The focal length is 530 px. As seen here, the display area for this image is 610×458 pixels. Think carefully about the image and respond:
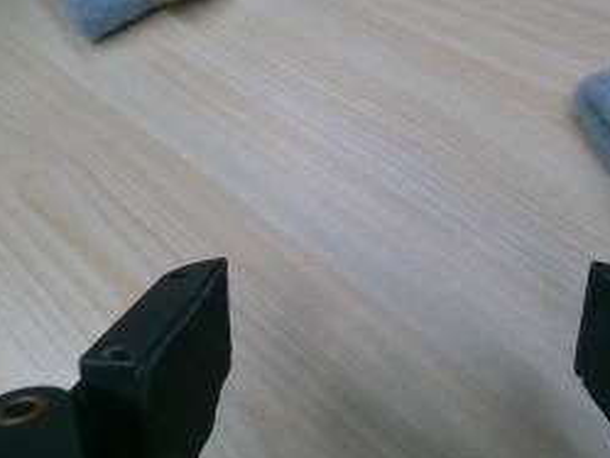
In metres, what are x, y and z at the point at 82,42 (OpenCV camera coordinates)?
(-0.079, -0.066, 0.200)

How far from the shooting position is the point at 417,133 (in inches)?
6.02

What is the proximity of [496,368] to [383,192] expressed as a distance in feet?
0.182

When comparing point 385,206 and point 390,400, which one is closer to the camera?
point 390,400

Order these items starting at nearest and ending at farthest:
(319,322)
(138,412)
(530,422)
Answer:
(138,412)
(530,422)
(319,322)

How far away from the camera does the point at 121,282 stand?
0.485 ft

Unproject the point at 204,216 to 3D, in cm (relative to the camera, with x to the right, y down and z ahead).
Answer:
(-2.8, -0.3, 15.3)

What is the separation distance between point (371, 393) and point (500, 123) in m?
0.084

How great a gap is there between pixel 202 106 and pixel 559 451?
139mm

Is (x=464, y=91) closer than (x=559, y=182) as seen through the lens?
No

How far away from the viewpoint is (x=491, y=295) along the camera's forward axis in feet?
0.412

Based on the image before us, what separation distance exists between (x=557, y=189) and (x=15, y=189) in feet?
0.520

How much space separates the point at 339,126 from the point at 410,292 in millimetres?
57

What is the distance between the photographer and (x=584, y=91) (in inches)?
5.37

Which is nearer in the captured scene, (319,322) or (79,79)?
(319,322)

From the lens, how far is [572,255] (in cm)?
12.6

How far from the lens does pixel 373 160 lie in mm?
152

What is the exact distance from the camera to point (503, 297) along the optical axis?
0.125 m

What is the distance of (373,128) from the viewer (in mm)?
157

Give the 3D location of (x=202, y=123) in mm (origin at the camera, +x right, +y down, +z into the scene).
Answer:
(-31, -33, 170)

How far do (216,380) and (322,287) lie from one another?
53 millimetres

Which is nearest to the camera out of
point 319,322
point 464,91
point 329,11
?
point 319,322

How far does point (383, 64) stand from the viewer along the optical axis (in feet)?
0.552
